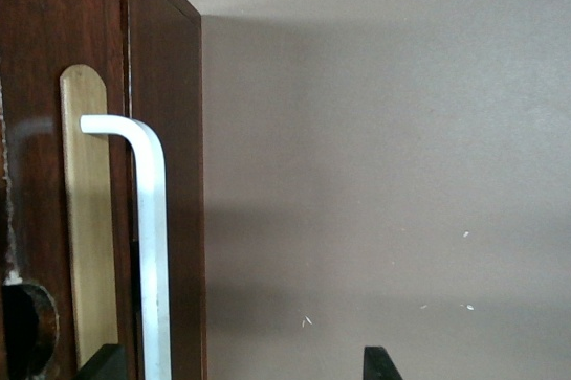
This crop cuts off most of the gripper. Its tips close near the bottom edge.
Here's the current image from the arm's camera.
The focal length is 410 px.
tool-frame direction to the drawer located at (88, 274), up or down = up
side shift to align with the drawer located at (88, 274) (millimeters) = left 67
